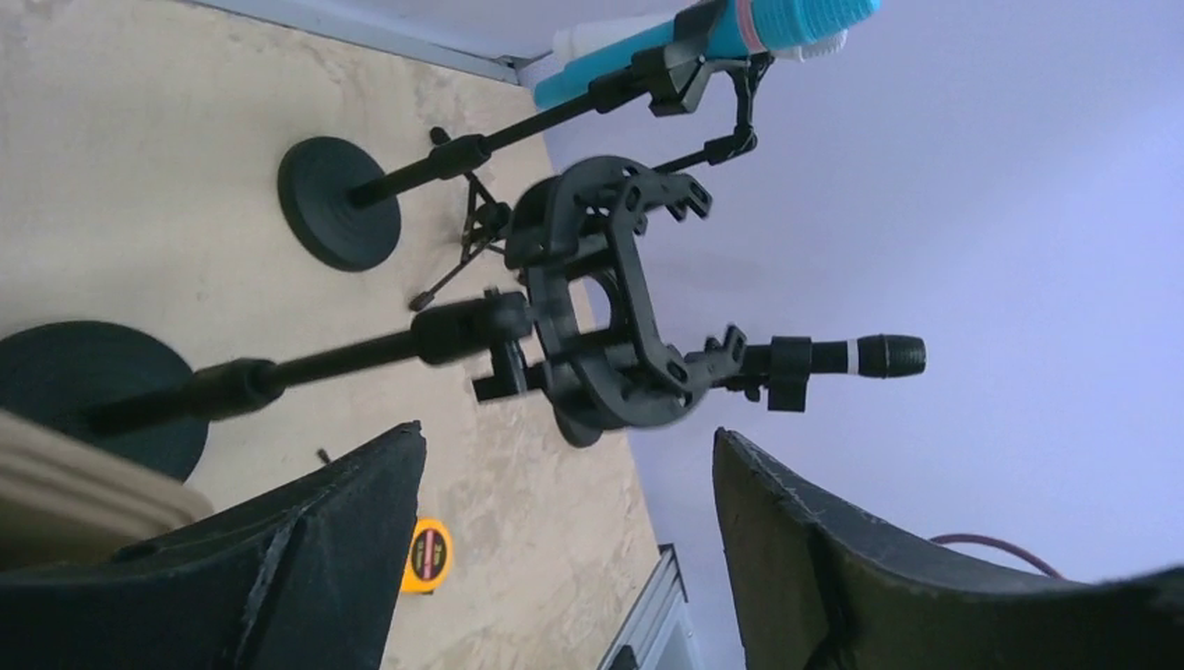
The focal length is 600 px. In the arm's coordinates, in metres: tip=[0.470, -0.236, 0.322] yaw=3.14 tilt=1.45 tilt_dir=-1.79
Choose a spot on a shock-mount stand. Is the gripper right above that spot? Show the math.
Shock-mount stand: at (338, 196)
Where the gripper would land: (25, 539)
Error right in the image ≈ 0.093 m
Error up in the image ≈ 0.270 m
Image right, in the arm's axes = (cos(yaw), sin(yaw)) = (cos(3.14), sin(3.14)) = (-1.000, 0.002)
Image up, in the arm's axes = (-sin(yaw), cos(yaw)) = (-0.002, -1.000)
Move = error right * image right + error up * image up = 0.093 * (-1.000, 0.002) + 0.270 * (-0.002, -1.000) = (-0.094, -0.270) m
Goal = tip + move = (0.470, -0.236) + (-0.094, -0.270) = (0.376, -0.506) m
Distance to move = sqrt((-0.094)^2 + (-0.270)^2) = 0.286 m
Lined up (within 0.02 m)? 0.286 >= 0.02, so no
